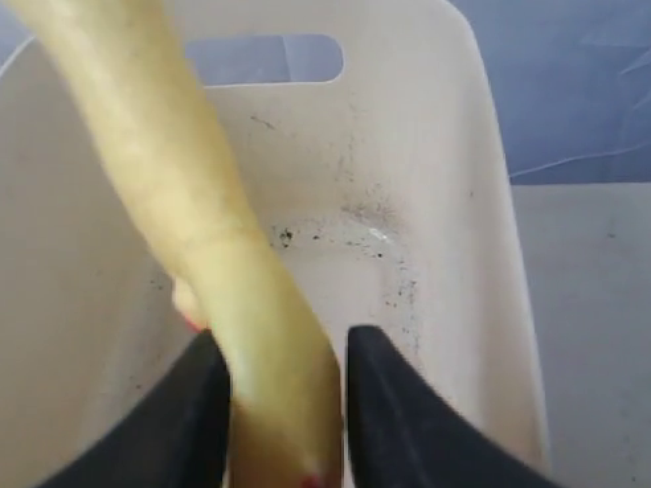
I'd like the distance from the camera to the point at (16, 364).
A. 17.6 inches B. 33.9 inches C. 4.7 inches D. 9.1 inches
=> D
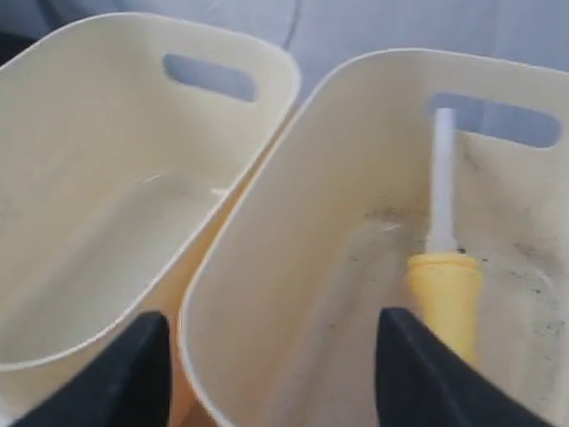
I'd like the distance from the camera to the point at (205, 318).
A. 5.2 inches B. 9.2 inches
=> B
